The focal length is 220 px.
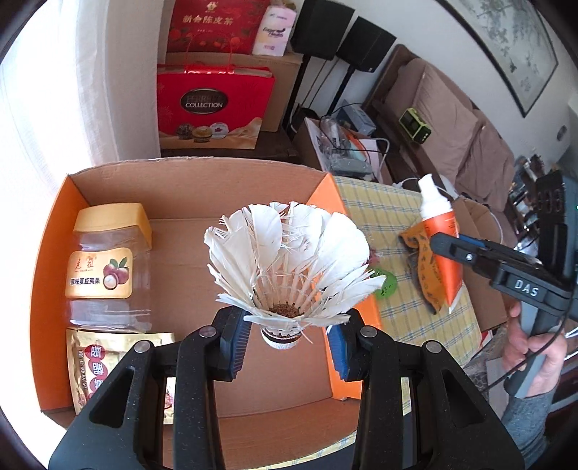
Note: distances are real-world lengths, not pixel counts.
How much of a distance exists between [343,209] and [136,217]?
7.95 inches

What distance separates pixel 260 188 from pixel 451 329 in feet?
1.30

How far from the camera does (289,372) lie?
202 millimetres

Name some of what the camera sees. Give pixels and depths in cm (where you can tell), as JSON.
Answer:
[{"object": "yellow lid", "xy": [113, 217], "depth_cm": 17.0}, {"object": "golden snack packet", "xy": [98, 362]}, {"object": "white feather shuttlecock", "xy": [289, 253], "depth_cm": 9.9}, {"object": "open cardboard box", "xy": [181, 188], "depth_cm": 21.7}]

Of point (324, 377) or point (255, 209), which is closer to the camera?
point (255, 209)

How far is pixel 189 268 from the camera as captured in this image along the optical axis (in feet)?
0.75

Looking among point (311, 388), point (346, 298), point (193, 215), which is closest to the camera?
point (346, 298)

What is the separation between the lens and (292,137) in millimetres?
838

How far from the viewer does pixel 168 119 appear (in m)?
0.45

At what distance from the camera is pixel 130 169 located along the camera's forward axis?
0.580 feet

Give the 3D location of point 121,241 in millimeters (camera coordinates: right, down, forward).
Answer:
(-152, 8, 165)

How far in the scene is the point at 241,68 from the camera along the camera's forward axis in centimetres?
42.3

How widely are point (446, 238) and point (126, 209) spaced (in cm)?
29.5

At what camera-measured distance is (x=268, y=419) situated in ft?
0.52

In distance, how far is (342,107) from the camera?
3.288 ft

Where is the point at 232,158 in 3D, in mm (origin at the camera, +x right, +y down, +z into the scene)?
(-53, -73, 204)

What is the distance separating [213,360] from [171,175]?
192mm

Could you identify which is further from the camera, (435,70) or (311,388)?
(435,70)
